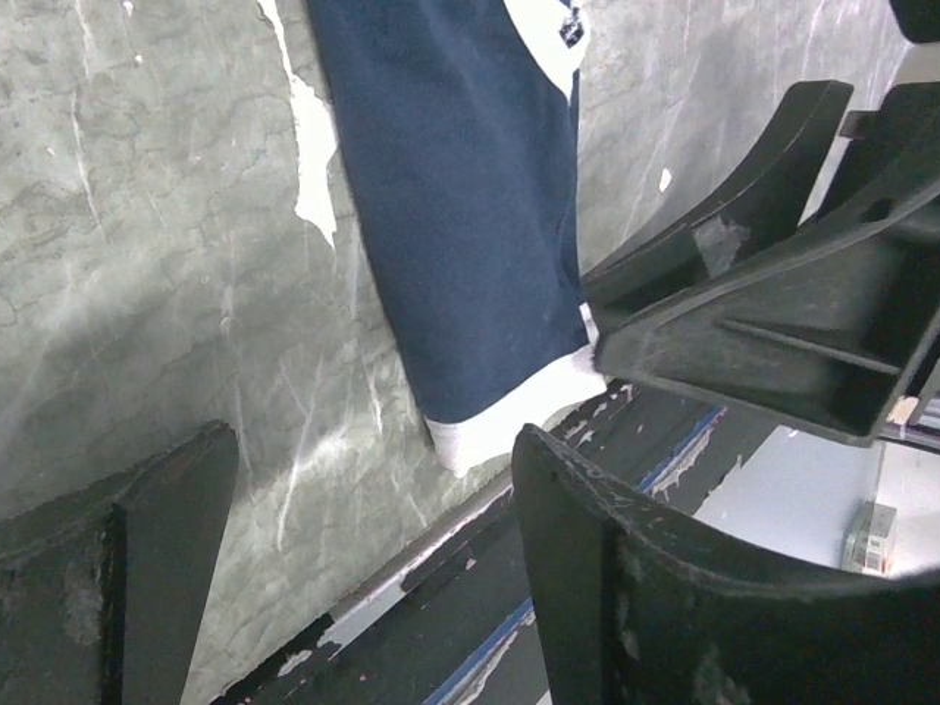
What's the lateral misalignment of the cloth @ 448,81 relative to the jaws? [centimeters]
right by 1.9 cm
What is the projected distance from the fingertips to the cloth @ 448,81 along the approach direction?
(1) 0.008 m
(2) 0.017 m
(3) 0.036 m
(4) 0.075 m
4
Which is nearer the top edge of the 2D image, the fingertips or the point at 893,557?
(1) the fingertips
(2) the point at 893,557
1
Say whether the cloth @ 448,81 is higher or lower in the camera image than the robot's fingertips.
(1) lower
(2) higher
2
